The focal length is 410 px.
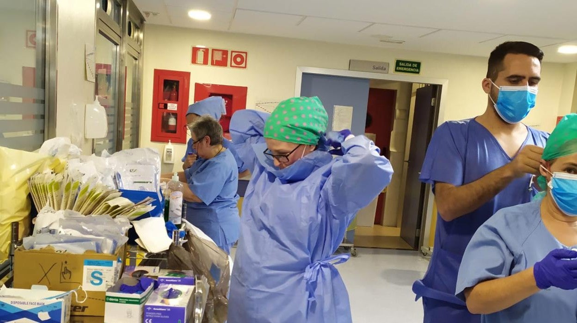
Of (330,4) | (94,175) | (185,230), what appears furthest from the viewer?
(330,4)

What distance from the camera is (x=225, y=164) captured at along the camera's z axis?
2484 mm

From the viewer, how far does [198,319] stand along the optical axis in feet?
4.07

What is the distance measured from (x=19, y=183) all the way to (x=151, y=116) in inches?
126

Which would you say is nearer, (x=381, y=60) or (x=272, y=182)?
(x=272, y=182)

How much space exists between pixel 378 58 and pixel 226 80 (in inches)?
66.4

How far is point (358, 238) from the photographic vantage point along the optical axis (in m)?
5.41

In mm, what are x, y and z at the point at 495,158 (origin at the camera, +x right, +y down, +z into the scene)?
(753, -9, 1486)

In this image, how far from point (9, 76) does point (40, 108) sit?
263mm

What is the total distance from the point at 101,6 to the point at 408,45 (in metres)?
2.95

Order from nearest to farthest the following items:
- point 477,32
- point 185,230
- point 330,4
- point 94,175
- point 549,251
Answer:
1. point 549,251
2. point 94,175
3. point 185,230
4. point 330,4
5. point 477,32

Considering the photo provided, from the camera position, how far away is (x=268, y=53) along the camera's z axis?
173 inches

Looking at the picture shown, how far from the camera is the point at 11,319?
96 centimetres

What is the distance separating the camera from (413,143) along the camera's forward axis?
534cm

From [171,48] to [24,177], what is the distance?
328cm

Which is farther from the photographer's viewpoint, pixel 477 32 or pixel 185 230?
pixel 477 32

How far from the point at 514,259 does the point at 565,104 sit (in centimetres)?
455

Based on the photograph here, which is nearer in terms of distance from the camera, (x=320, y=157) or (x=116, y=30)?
(x=320, y=157)

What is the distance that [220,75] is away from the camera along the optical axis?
433cm

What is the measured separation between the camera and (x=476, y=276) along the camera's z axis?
103 centimetres

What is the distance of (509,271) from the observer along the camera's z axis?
3.45 feet

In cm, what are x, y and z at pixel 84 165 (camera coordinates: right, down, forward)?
(-66, 1, 133)

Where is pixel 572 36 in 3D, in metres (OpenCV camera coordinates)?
(2.35, -1.03, 3.40)
